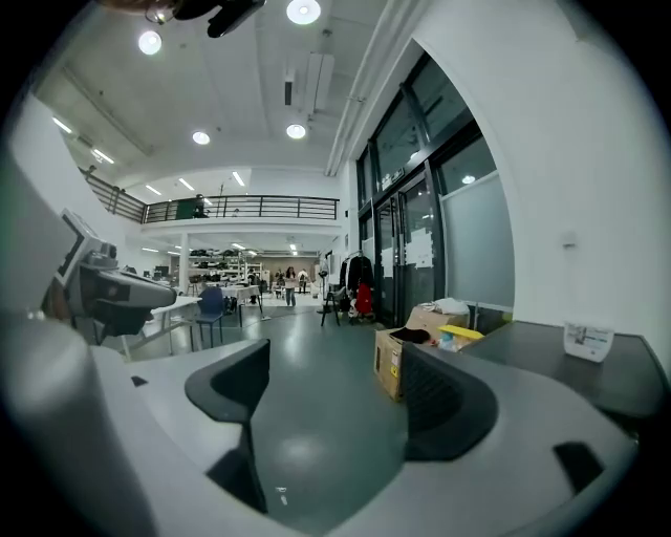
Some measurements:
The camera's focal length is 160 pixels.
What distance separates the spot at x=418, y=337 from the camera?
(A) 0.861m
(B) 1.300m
(B) 1.300m
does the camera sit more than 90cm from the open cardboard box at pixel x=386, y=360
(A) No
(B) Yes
(B) Yes
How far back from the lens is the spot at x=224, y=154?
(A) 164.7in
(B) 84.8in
(A) 164.7in
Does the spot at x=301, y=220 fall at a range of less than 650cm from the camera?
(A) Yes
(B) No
(A) Yes
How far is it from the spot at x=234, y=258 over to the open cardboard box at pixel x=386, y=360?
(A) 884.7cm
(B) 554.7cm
(B) 554.7cm
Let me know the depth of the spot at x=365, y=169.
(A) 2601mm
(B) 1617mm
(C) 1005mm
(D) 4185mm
(D) 4185mm
